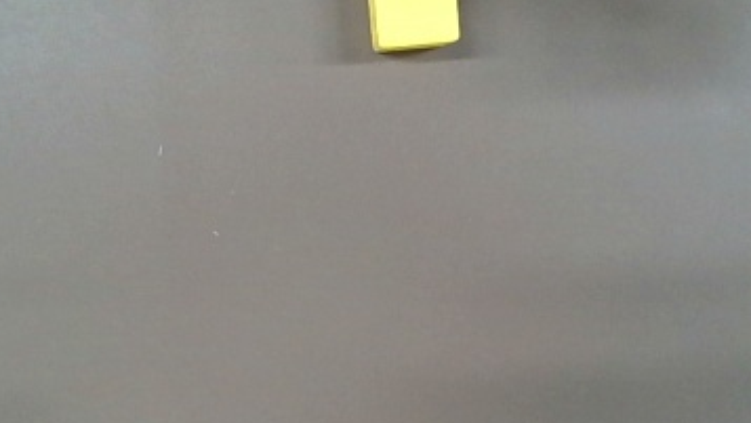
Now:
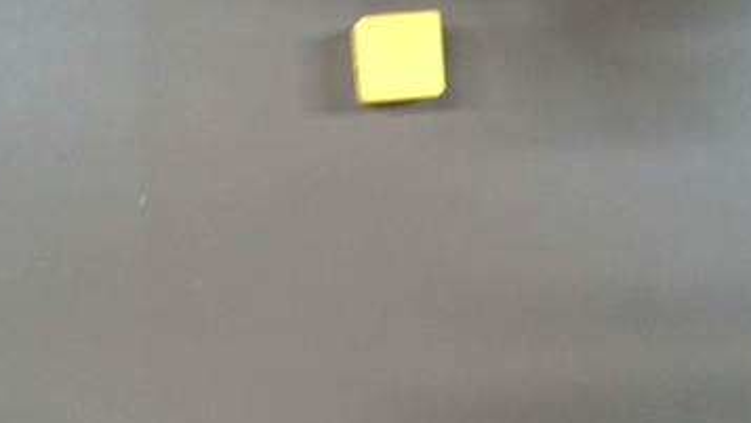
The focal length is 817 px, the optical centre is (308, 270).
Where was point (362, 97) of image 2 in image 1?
[378, 45]
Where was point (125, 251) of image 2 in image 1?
[144, 201]
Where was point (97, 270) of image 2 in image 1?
[117, 220]
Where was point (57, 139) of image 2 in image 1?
[76, 91]
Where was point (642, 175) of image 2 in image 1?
[657, 123]
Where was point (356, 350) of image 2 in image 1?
[372, 298]
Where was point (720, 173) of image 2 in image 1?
[736, 120]
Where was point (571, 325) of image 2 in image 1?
[585, 273]
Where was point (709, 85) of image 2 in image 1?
[726, 31]
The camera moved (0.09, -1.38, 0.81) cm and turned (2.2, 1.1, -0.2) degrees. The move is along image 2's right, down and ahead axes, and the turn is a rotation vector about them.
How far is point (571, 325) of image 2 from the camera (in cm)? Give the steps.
Match in image 1: (585, 273)
Lens distortion: small
Corrected for the turn = (585, 273) rotated by (-2.2, -1.1, 0.2) degrees = (568, 305)
Parallax in y = 305 - 325 = -20 px
Pixels from centre = 305 - 270 = 35 px
Depth = (focal length * move down - pixels from centre * move ahead) / parallax = (817 * (-1.38) - 35 * 0.81) / (-20) = (-1127.46 - 28.35) / (-20) = -1155.81 / (-20) = 57.8 cm
